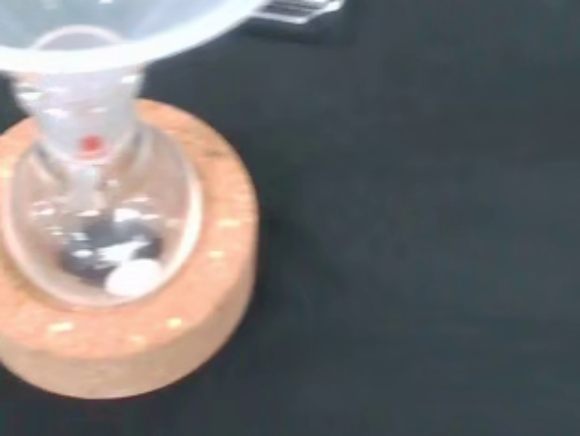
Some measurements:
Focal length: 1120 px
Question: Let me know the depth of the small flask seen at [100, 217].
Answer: 27.9 cm

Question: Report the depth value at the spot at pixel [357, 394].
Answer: 30.7 cm

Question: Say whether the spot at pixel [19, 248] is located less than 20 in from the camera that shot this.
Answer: Yes

